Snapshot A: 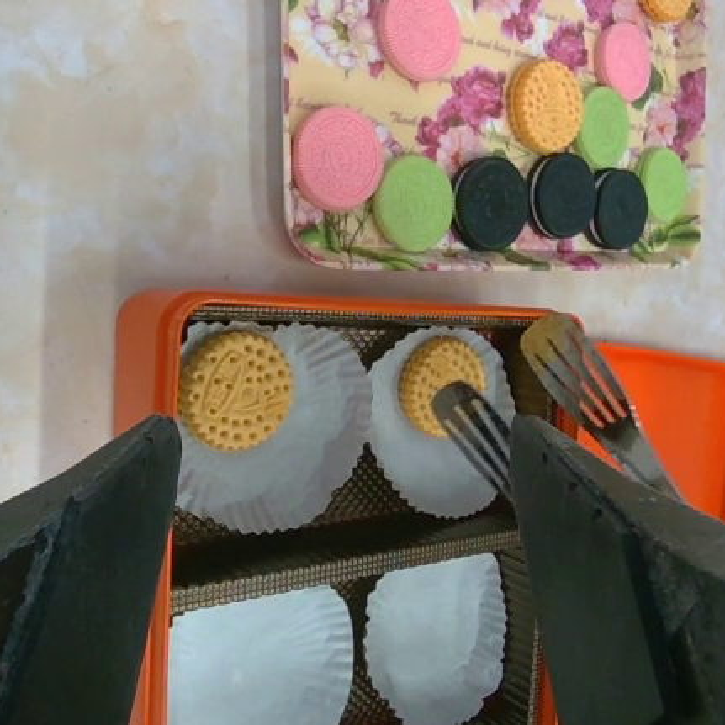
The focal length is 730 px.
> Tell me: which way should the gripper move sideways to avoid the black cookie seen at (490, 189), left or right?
Left
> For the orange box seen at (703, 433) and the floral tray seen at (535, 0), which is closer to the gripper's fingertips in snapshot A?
The floral tray
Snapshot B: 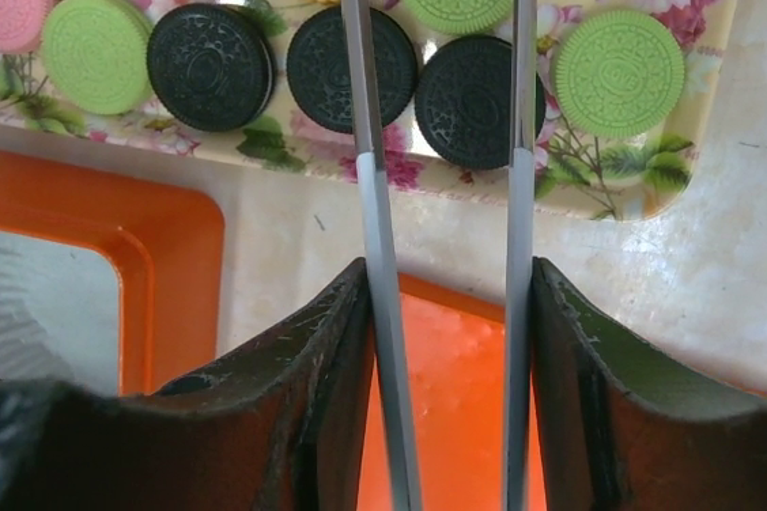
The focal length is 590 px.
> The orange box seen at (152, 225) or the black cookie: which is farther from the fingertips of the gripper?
The orange box
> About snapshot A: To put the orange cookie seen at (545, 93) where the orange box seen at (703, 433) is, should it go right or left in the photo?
Right
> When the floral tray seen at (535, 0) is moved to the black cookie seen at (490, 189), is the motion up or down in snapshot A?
Down
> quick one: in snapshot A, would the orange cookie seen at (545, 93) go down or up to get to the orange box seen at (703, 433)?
Down
